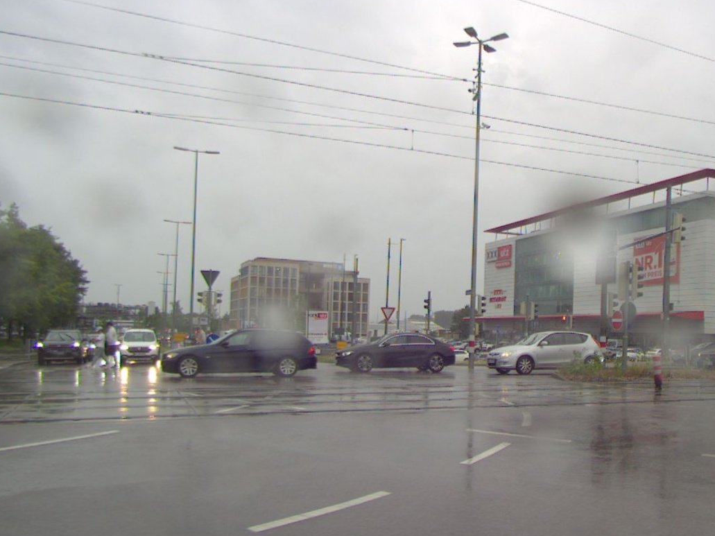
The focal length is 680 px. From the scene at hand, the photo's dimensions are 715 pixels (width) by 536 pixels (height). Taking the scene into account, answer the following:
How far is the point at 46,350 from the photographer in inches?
1307

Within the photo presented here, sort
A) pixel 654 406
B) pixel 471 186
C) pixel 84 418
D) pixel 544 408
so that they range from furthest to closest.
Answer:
1. pixel 471 186
2. pixel 654 406
3. pixel 544 408
4. pixel 84 418

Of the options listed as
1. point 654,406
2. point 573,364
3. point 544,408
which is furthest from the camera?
point 573,364

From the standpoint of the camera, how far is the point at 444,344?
25585 millimetres

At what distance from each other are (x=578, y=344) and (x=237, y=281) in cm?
1370

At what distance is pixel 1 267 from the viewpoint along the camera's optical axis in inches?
2008

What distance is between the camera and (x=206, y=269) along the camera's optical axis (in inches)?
1229

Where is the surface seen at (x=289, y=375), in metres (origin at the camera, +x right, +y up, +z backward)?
(-1.96, -3.07, -20.42)

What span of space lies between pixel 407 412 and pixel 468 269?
20113 mm

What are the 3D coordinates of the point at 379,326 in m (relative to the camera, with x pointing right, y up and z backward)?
(1.27, -3.04, -36.98)

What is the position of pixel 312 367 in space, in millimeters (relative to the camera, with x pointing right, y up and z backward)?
(-1316, -2888, -20734)

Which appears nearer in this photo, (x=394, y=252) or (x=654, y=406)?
(x=654, y=406)

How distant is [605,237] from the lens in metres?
31.1

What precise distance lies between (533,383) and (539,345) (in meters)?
1.25

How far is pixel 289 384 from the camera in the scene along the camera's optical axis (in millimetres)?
20432

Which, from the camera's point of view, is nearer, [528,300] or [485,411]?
[485,411]

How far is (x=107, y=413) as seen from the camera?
33.8 feet

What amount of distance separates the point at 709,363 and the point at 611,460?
558 centimetres

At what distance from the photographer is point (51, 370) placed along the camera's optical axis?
108 ft

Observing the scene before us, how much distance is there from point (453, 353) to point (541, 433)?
1676 cm

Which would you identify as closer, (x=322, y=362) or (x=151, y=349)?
(x=322, y=362)

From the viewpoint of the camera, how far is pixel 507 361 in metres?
22.9

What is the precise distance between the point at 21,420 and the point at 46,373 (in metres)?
25.4
